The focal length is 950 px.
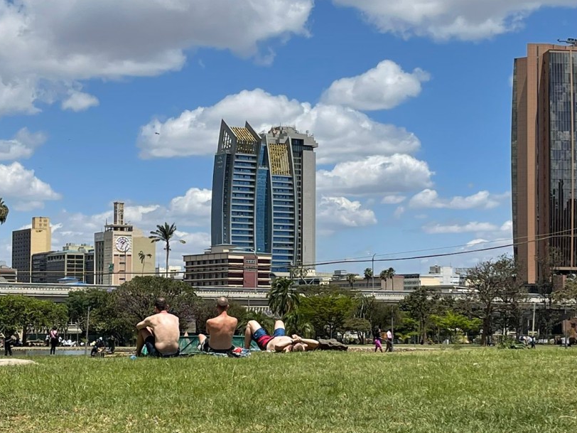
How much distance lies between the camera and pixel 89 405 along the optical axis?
15183 millimetres

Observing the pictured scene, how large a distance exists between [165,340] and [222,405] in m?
11.2

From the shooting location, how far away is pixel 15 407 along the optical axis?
1496 centimetres

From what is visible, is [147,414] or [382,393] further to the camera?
[382,393]

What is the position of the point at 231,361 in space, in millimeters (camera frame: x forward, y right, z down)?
(23891, -1443, 3663)

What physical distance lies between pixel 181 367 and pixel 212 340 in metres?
6.24

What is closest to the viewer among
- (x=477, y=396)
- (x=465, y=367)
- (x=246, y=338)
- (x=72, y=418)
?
(x=72, y=418)

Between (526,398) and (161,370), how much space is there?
8217 millimetres

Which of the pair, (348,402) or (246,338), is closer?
(348,402)

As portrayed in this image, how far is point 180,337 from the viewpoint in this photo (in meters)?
30.6

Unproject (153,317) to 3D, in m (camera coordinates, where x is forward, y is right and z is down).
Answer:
(26.28, -3.75, 2.80)

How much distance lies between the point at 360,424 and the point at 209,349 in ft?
49.2

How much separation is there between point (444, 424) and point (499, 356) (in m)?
15.9

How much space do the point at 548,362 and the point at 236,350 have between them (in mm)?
8899

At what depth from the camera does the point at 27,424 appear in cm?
1362

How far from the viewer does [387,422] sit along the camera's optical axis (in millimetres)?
13792

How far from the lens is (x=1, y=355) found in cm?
4890

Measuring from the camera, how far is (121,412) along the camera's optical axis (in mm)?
14530

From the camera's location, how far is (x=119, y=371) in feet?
67.8

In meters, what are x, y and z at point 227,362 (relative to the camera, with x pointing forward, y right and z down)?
(23.33, -1.50, 3.61)

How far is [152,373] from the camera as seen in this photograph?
65.2ft

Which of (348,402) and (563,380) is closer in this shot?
(348,402)

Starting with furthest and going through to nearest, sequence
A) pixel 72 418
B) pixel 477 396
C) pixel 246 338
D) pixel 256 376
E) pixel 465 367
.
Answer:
1. pixel 246 338
2. pixel 465 367
3. pixel 256 376
4. pixel 477 396
5. pixel 72 418
